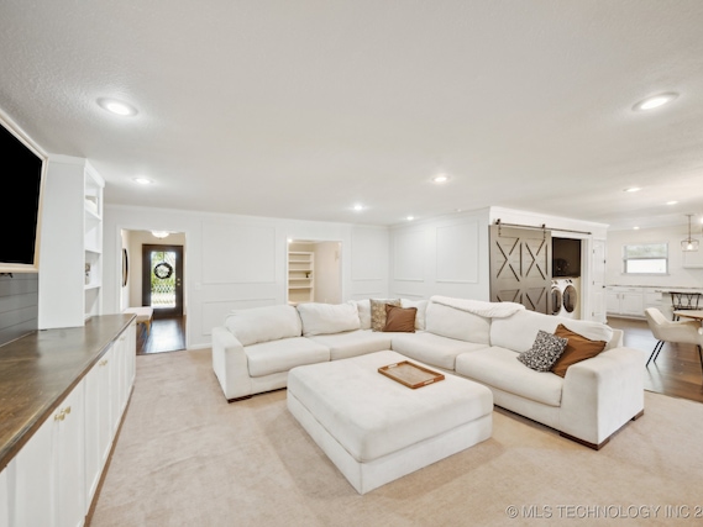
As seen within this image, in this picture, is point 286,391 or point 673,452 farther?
point 286,391

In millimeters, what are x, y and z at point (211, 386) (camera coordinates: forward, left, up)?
(3549, 1671, -1467)

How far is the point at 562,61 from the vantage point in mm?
1526

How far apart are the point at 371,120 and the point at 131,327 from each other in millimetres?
3350

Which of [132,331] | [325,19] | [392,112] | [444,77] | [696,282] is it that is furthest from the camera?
[696,282]

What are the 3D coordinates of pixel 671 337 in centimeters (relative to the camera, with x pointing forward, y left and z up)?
(428, -419, -97)

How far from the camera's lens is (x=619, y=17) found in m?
1.28

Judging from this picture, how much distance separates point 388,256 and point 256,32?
6.60 metres

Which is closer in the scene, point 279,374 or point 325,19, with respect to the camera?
point 325,19

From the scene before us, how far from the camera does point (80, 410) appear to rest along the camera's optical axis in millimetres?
1588

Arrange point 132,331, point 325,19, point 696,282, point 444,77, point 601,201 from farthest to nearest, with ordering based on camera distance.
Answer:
1. point 696,282
2. point 601,201
3. point 132,331
4. point 444,77
5. point 325,19

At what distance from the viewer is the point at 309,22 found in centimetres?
123

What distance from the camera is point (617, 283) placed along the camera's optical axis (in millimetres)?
8935

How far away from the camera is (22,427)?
1012 mm

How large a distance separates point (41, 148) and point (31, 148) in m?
0.42

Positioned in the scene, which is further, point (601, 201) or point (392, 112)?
point (601, 201)

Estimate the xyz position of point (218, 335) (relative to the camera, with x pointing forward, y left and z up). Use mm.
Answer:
(3681, 1655, -882)

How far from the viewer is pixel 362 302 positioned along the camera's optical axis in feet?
16.3

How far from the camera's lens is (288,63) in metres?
1.47

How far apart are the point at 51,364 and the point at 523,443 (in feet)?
10.9

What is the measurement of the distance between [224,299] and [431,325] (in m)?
3.74

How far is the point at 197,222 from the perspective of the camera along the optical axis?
5.37 metres

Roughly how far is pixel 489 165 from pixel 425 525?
2.95 metres
